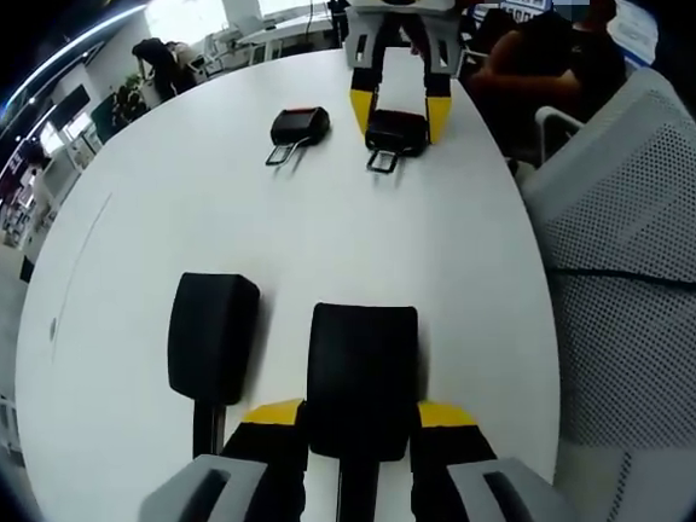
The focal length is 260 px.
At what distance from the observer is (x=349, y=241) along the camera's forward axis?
16.9 centimetres

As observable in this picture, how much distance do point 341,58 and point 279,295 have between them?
49.2 cm

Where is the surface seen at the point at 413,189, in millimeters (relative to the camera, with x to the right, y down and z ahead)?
(50, -55, 186)

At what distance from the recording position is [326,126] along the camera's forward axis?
0.233 m

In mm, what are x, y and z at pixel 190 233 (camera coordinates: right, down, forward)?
(-139, -26, 195)

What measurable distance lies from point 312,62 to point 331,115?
28.7 centimetres

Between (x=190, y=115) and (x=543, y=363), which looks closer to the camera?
(x=543, y=363)

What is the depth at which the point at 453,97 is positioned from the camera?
26.9 cm

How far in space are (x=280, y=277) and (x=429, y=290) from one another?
0.306 feet

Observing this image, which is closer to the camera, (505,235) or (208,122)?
(505,235)

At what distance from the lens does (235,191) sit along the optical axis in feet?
0.693

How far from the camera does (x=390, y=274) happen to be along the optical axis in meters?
0.154

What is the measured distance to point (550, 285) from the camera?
15.2 centimetres

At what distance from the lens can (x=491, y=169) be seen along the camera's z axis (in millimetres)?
192

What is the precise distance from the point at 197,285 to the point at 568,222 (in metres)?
0.257

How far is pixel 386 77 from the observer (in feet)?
1.023

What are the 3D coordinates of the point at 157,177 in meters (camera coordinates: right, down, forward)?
(-0.257, -0.118, 0.262)

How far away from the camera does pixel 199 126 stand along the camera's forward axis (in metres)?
0.316

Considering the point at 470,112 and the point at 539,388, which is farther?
the point at 470,112

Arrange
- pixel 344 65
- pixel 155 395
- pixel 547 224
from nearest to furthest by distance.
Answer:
1. pixel 155 395
2. pixel 547 224
3. pixel 344 65

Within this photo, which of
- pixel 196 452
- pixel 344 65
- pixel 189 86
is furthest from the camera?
pixel 189 86

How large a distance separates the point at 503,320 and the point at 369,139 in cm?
17.4

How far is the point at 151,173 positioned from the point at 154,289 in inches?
8.54
